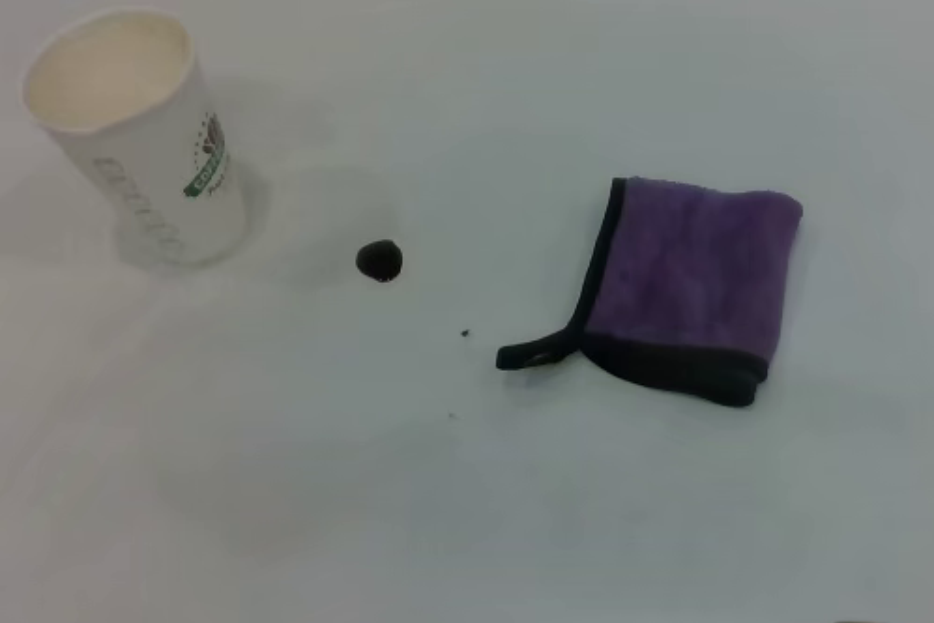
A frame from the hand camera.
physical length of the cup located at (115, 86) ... 0.134m
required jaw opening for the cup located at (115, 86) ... 0.071m
